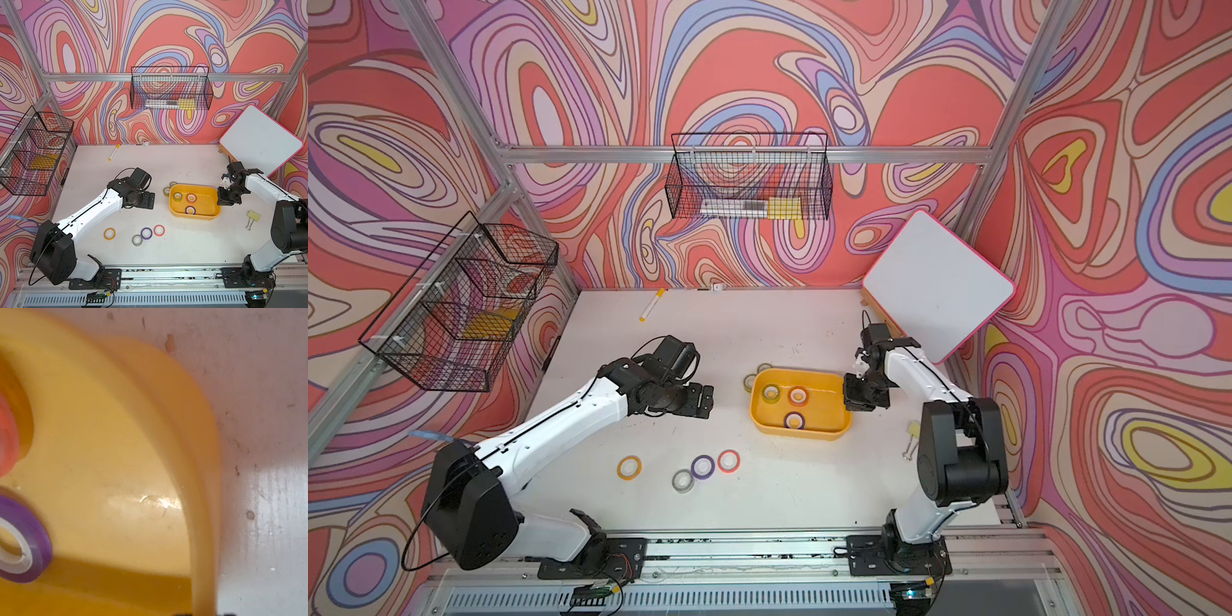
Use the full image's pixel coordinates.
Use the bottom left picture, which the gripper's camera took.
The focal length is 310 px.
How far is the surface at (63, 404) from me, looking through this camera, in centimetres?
14.9 cm.
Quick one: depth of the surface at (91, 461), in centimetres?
15.5 cm.
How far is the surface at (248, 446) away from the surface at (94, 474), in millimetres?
76 mm.
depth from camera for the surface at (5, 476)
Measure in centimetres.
18.1 cm.
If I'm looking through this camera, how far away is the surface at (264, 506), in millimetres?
131 mm.
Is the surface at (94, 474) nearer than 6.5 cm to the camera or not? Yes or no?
No.
